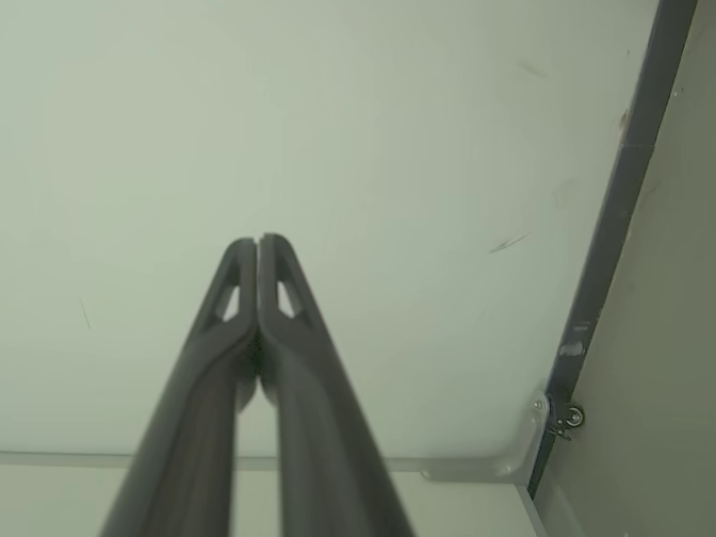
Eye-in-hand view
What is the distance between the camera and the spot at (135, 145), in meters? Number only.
0.703
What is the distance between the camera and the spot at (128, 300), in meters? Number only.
0.836
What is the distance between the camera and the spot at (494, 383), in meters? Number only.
1.051
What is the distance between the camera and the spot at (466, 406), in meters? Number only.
1.073
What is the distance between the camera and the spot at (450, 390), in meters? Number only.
1.047
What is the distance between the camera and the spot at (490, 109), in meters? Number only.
0.771
